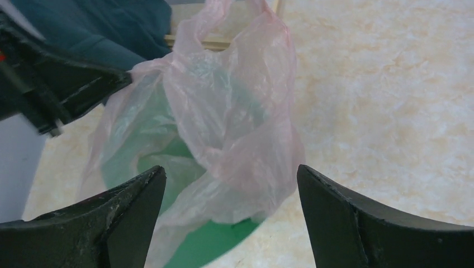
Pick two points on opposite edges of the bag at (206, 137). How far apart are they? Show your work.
Real size ≈ 22.1 cm
Opposite edges: (136, 65), (276, 209)
Size in pixels = √((276 − 136)² + (209 − 65)²) = 201 px
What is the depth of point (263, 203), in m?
0.233
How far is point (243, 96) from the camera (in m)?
0.235
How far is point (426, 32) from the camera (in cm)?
47.9
